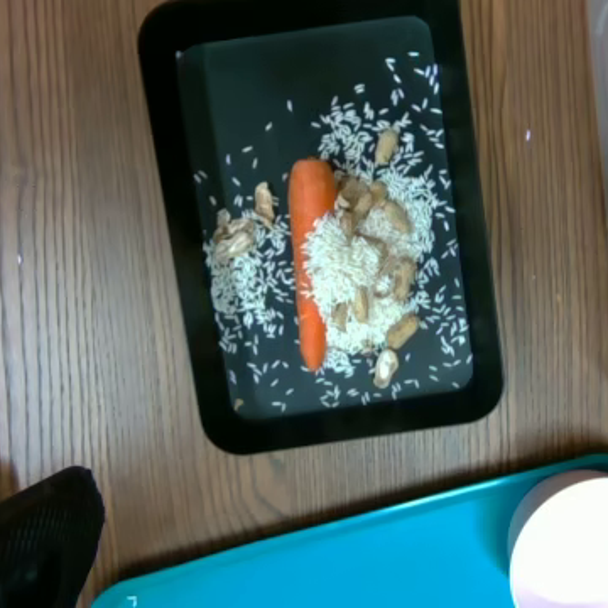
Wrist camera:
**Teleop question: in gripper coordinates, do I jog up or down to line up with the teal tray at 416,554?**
down

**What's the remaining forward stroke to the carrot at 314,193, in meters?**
0.255 m

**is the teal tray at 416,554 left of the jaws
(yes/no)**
no

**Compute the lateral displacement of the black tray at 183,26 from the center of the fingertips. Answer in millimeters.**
left: 113 mm

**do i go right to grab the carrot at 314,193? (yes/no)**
no

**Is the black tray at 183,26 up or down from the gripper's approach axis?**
up

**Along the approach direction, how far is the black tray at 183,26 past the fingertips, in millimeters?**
314 mm

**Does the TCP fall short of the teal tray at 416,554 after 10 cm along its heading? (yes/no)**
yes

